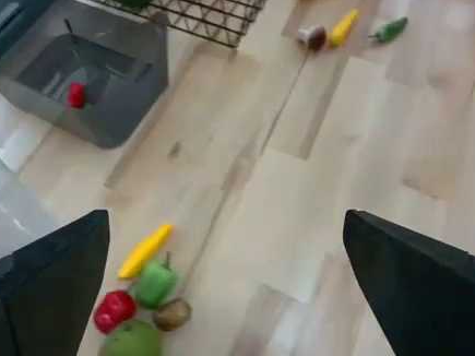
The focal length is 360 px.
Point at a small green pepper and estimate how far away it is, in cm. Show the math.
Pixel: (391, 30)
Edge pixels: (374, 39), (407, 23)
Apparent span = √((407 − 374)² + (39 − 23)²) = 37 px
Real span ≈ 4.5 cm
Distance = focal length × real span / apparent span = 360 × 4.5 / 37 = 43.8 cm
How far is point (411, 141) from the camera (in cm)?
35.5
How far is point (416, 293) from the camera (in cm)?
7.6
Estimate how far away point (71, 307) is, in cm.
8.2
